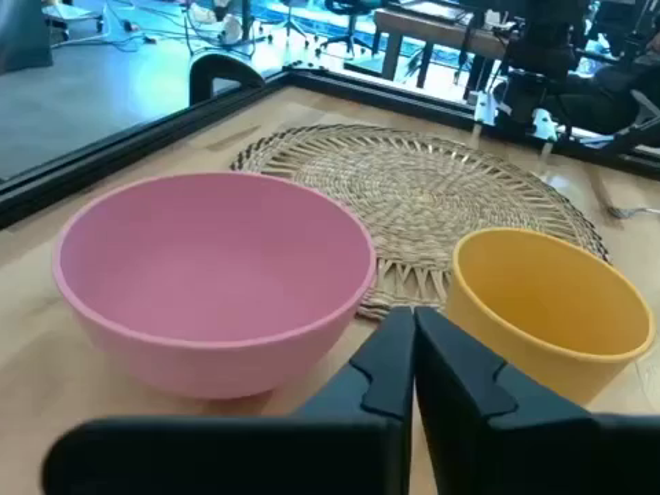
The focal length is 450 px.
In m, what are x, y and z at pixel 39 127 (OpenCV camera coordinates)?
(-1.504, -0.626, 2.464)

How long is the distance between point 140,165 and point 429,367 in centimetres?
42.0

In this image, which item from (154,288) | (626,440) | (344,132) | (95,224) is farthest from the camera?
(344,132)

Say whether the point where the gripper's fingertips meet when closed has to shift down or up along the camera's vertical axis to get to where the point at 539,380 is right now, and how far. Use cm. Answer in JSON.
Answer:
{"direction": "down", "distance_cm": 2.7}

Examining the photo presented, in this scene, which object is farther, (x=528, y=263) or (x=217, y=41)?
(x=217, y=41)

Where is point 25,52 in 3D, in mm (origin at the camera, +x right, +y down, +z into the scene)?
(-2010, -1292, 3159)

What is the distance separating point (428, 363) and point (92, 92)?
3.442 meters

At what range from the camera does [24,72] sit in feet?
10.242

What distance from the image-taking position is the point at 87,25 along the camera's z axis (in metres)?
3.971

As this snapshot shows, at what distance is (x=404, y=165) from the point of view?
1.683 feet

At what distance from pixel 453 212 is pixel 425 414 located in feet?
1.191

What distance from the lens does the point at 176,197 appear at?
0.274m

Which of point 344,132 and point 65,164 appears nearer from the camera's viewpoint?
point 65,164

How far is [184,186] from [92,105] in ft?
9.803

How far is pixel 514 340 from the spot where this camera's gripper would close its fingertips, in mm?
60

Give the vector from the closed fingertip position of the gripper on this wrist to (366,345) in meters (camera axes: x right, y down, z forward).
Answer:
(-0.014, -0.002, -0.026)

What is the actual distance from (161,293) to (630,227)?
1.605ft

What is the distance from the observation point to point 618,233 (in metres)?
0.458

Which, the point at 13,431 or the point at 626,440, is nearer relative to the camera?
the point at 626,440

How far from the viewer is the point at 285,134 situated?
0.540 m

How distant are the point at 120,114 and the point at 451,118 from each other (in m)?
2.590

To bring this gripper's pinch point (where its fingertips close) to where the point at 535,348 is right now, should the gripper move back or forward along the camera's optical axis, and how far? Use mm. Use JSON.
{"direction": "forward", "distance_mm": 37}

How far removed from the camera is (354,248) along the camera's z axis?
0.817 feet

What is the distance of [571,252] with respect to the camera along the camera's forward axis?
0.199 meters

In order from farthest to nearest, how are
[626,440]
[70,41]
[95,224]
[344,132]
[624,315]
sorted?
[70,41], [344,132], [95,224], [624,315], [626,440]

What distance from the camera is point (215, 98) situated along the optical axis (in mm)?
597

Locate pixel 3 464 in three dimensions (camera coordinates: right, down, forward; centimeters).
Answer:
(-13.7, 9.2, 20.0)
